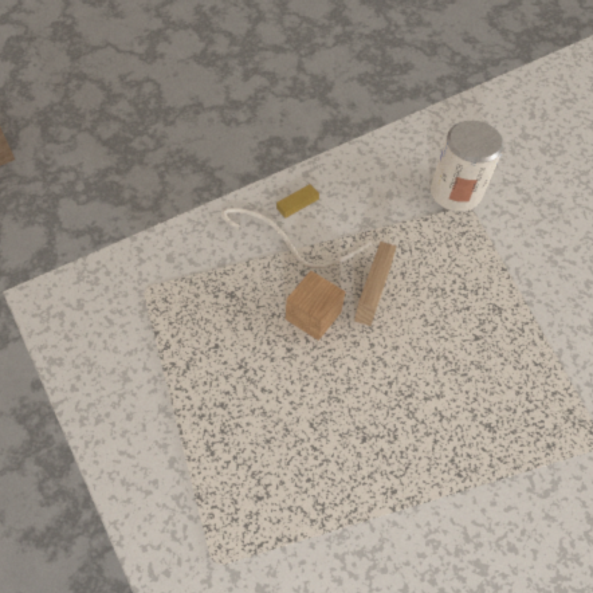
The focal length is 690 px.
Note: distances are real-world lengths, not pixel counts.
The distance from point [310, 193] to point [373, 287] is 19.9 cm.
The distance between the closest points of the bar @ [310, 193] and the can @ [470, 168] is 16.1 cm.
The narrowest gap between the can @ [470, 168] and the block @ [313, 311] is 22.8 cm.
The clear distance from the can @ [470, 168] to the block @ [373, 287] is 12.8 cm.
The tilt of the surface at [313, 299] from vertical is 90°.
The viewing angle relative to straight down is 31°.
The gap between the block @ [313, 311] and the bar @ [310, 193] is 12.7 cm.
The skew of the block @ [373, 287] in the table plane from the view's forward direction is 15°.
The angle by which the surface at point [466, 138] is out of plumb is 90°.
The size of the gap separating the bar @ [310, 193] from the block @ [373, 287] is 13.3 cm.
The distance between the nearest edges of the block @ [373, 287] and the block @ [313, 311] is 2.0 cm.
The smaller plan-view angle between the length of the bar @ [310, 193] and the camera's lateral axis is 36°.
